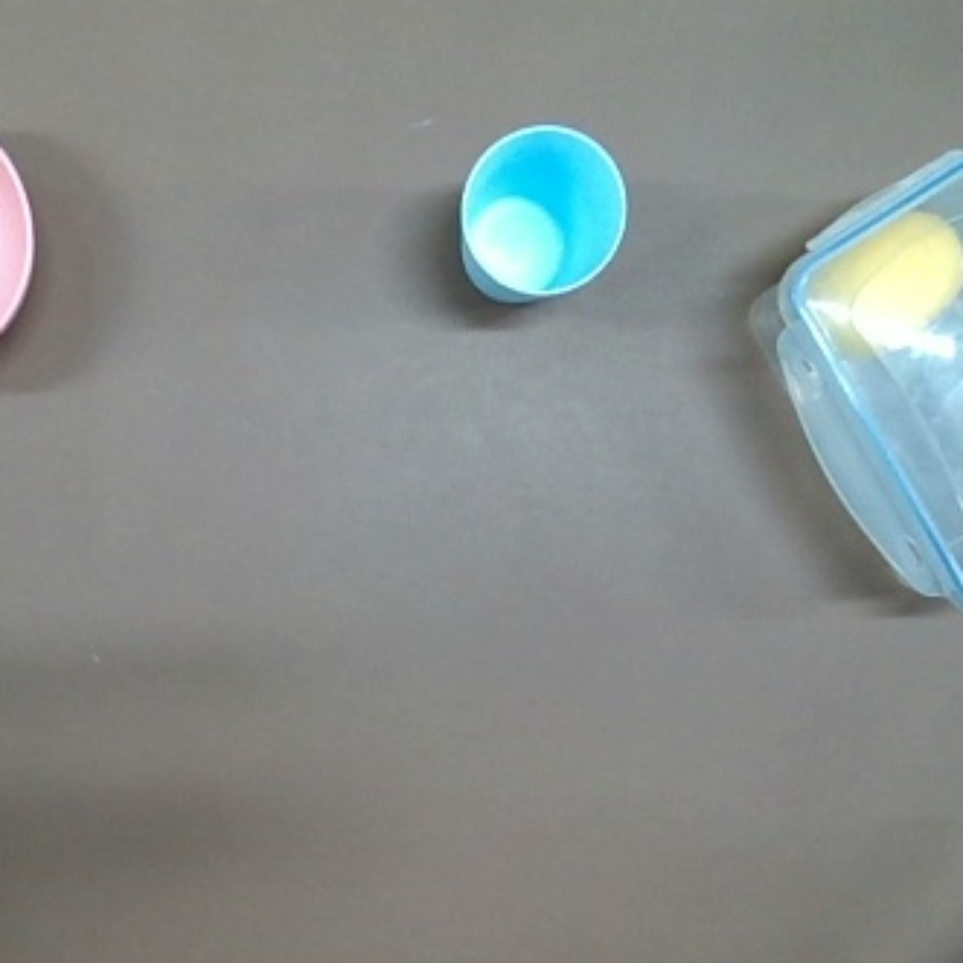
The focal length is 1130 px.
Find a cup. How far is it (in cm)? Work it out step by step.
Pixel: (548, 196)
Edges: (544, 126), (544, 295)
Size in pixels = 295 − 126 = 169 px
Actual size ≈ 8.5 cm
Depth = focal length × actual size ÷ size in pixels = 1130 × 8.5 ÷ 169 = 56.8 cm
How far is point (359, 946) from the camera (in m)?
0.645
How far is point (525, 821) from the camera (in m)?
0.634
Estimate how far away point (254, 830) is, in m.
0.636
